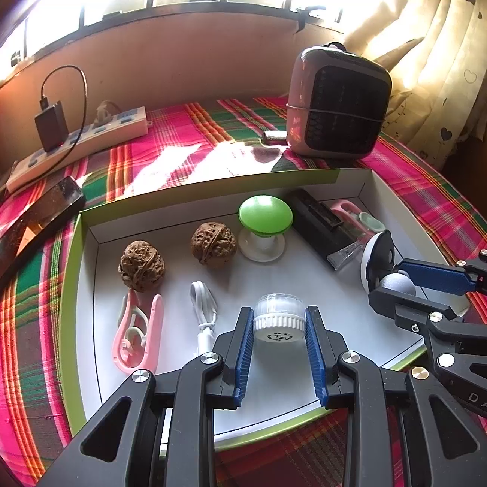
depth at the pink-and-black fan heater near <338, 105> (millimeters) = 194
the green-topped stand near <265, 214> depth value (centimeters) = 14
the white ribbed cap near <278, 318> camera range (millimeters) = 105
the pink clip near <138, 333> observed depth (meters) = 0.10
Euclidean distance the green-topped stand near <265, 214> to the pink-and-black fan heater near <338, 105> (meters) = 0.16
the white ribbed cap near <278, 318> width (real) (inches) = 1
